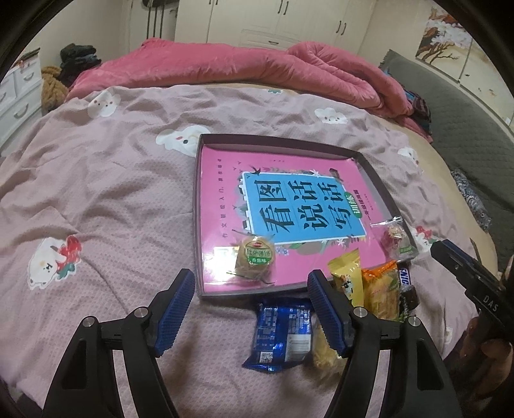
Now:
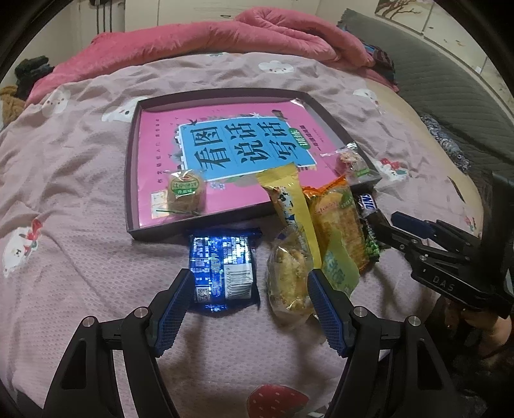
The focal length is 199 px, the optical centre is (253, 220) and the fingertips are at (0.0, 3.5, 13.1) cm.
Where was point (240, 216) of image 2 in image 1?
[304, 289]
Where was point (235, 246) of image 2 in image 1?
[299, 318]
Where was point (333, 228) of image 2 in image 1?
[379, 306]
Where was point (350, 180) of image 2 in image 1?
[394, 257]
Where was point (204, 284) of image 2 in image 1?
[268, 349]
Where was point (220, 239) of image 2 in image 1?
[287, 311]
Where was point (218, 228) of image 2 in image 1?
[283, 297]
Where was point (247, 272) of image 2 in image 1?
[306, 342]
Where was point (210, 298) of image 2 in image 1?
[271, 361]
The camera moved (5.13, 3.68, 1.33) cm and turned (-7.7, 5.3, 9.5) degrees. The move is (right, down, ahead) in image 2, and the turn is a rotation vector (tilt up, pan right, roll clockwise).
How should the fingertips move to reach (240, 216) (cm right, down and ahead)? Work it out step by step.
In image 1: (304, 289)
Lens distortion: too large to triangulate
Depth ~ 17.2 cm
Right of the camera = (x - centre x) * depth / focal length = (240 - 253) * 17.2 / 199 = -1.1 cm
Down from the camera = (y - centre y) * depth / focal length = (216 - 220) * 17.2 / 199 = -0.3 cm
From the fingertips = (right, down, depth) - fingertips = (-1.1, -0.3, 17.2) - (0.0, 3.5, 13.1) = (-1.1, -3.8, 4.1) cm
Between the fingers? no
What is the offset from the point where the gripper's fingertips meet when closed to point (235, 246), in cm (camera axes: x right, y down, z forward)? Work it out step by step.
In image 1: (299, 318)
Lens distortion: too large to triangulate
Depth ~ 15.6 cm
Right of the camera = (x - centre x) * depth / focal length = (235 - 253) * 15.6 / 199 = -1.4 cm
Down from the camera = (y - centre y) * depth / focal length = (246 - 220) * 15.6 / 199 = 2.0 cm
From the fingertips = (right, down, depth) - fingertips = (-1.4, 2.0, 15.6) - (0.0, 3.5, 13.1) = (-1.4, -1.5, 2.5) cm
Between the fingers? no
